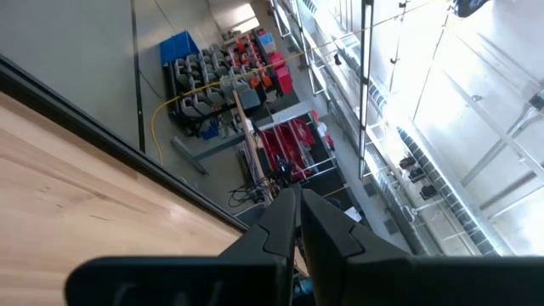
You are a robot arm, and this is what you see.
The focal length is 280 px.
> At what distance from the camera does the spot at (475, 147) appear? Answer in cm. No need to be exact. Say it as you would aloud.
three hundred twenty-five centimetres
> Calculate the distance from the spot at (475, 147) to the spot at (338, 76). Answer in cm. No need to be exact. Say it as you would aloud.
two hundred sixty-one centimetres
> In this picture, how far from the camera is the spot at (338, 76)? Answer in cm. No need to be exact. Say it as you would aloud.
five hundred eleven centimetres
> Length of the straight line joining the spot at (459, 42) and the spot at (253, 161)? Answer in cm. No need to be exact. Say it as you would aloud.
two hundred forty-six centimetres
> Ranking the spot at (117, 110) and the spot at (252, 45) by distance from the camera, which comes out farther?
the spot at (252, 45)
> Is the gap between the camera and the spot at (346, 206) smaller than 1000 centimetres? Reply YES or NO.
YES
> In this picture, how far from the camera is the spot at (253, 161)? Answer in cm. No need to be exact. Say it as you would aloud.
two hundred forty centimetres
